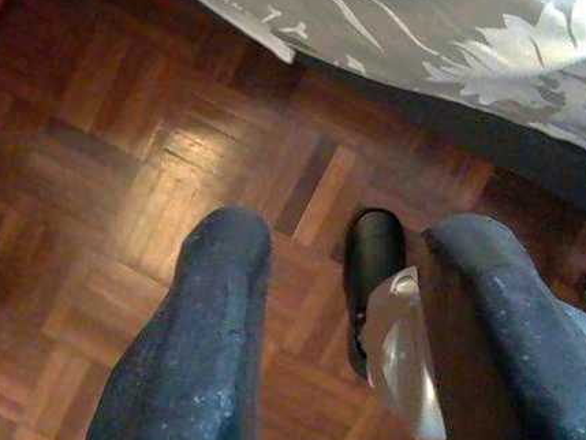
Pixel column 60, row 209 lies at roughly 26.9 inches from the camera.
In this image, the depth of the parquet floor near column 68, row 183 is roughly 26.7 inches.
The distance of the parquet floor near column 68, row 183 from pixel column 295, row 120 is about 11.4 inches.
